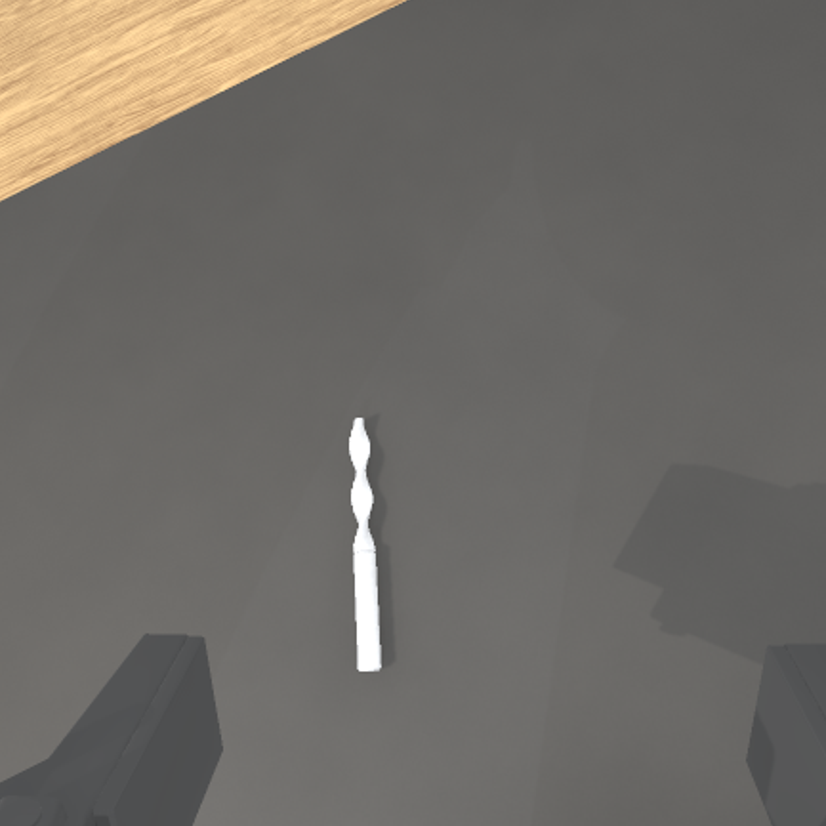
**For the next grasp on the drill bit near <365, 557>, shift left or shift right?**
left

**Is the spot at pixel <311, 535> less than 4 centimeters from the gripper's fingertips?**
nope

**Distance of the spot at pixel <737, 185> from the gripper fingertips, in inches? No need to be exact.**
7 inches

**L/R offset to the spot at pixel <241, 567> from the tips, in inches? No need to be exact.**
left 3 inches

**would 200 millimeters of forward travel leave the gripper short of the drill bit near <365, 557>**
nope

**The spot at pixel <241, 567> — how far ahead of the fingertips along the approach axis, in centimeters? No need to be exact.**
9 centimeters

